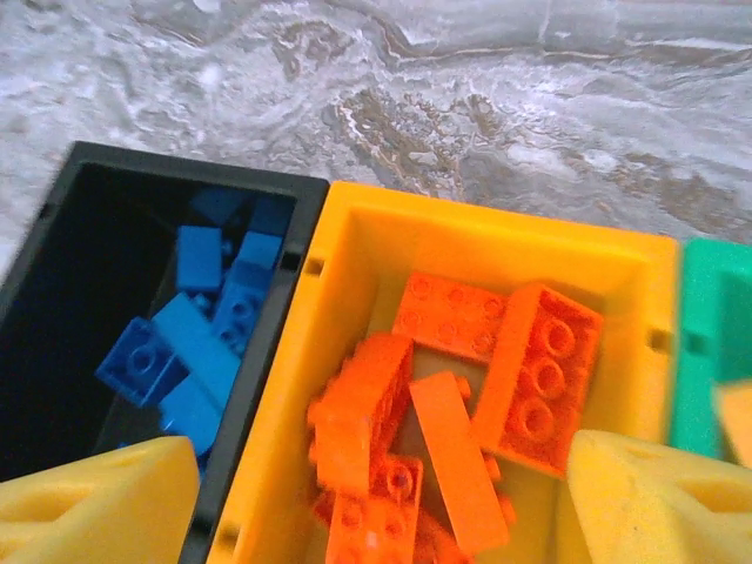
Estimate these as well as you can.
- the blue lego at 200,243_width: 0.020 metres
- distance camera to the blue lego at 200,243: 0.222 metres
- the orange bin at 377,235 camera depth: 0.179 metres
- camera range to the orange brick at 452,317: 0.203 metres
